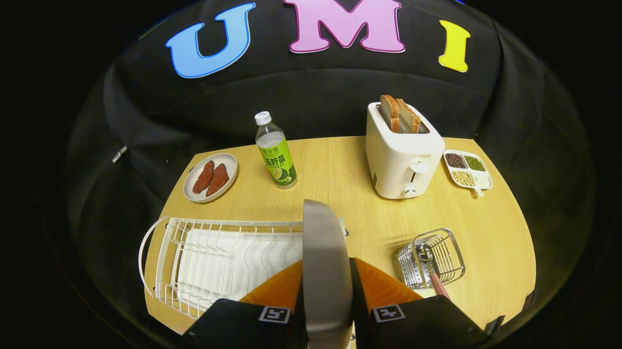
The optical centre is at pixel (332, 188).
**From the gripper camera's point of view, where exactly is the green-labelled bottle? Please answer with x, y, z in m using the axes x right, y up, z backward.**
(-0.113, 0.087, -0.348)

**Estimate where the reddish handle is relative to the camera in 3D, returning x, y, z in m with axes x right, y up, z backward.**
(0.136, -0.137, -0.177)

